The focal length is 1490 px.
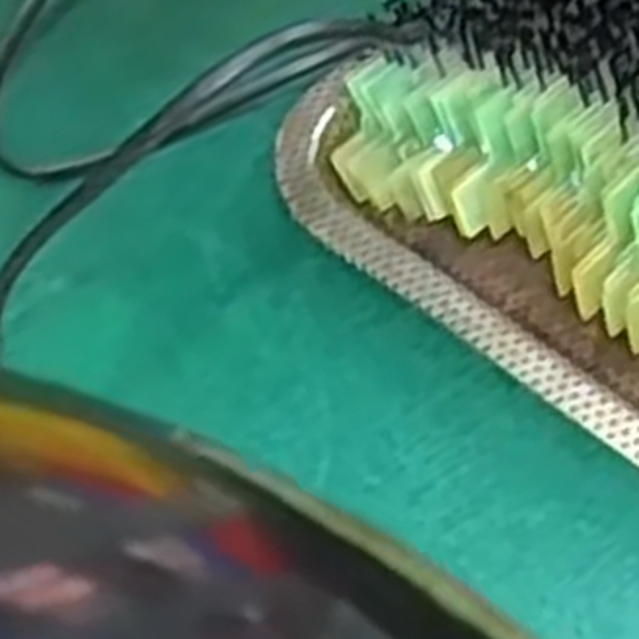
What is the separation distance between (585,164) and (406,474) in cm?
9.8

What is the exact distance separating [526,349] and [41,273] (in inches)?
5.34

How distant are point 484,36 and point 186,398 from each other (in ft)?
0.435

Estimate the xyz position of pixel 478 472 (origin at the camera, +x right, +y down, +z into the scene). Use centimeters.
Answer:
(4.0, 3.8, 36.8)

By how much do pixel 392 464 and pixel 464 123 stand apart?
4.01 inches

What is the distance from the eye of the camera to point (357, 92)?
42.7 cm

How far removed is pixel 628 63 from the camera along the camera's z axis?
40.1 cm

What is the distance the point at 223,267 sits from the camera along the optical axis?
1.357 ft

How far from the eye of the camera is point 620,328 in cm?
38.6

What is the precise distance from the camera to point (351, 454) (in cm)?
37.2

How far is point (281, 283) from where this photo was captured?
409mm

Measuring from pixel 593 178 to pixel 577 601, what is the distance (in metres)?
0.115

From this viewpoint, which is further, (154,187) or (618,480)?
(154,187)

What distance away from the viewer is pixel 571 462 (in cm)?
37.0

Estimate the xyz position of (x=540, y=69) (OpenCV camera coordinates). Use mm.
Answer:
(61, -69, 409)

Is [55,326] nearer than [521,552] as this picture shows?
No

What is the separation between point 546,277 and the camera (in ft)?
1.323

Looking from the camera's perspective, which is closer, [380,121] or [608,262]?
[608,262]

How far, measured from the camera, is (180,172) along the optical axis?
438mm

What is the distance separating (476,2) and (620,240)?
0.286 feet

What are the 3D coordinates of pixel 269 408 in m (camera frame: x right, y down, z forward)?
(-0.013, 0.023, 0.383)
